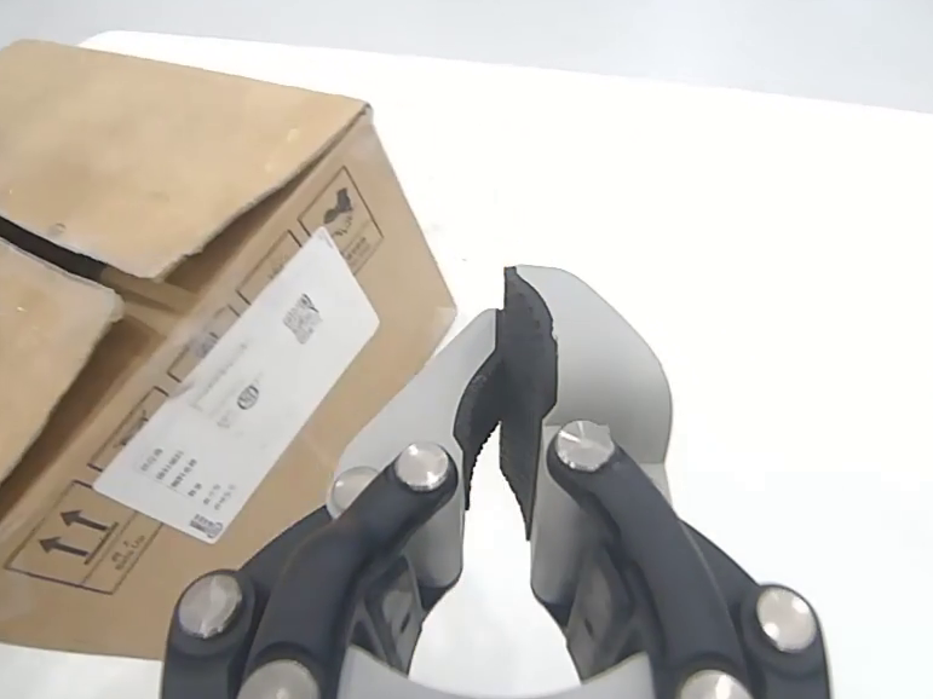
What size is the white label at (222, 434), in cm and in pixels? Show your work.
Physical span: about 13.0 cm
Edges: (149, 517), (357, 282)
Span in the image = sqrt((357 - 149)^2 + (517 - 282)^2) = 314 px
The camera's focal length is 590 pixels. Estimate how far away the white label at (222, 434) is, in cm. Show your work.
Depth = focal length * physical span / span in the image = 590 * 13.0 / 314 = 24.4 cm
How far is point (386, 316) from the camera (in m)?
0.314
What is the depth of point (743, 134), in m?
0.428
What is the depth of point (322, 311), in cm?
27.1
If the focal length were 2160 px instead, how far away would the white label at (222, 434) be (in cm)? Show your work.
Depth = focal length * physical span / span in the image = 2160 * 13.0 / 314 = 89.4 cm
